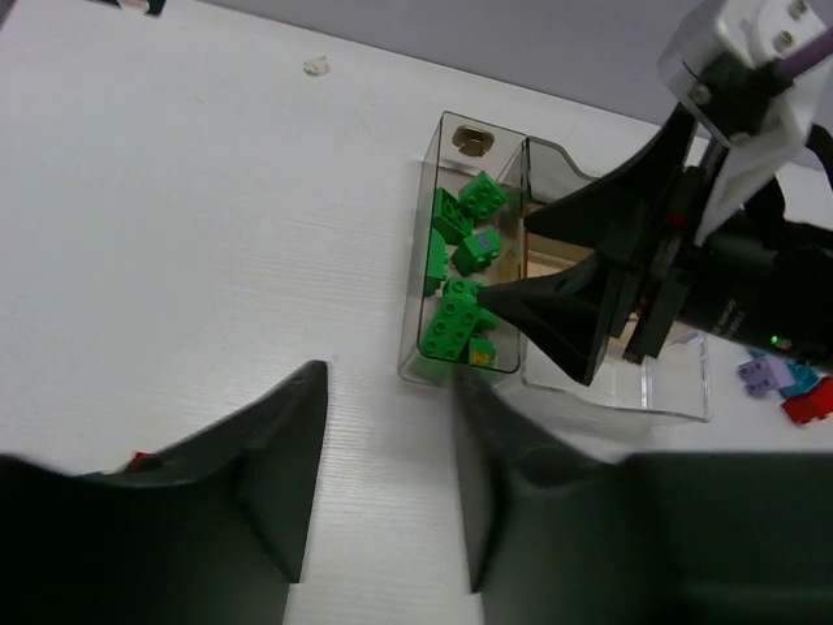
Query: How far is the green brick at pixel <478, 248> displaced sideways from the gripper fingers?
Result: Right: 0.064 m.
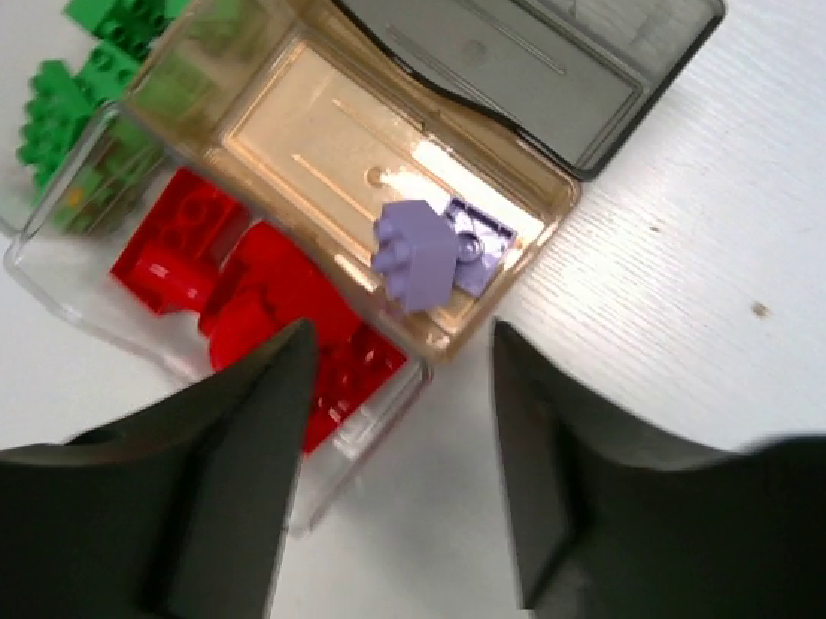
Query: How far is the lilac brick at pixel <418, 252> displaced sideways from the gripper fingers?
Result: Right: 0.003 m.
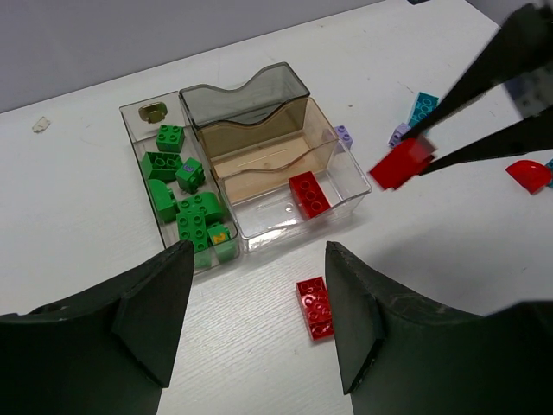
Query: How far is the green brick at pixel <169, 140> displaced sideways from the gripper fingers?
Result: Left: 0.134 m.
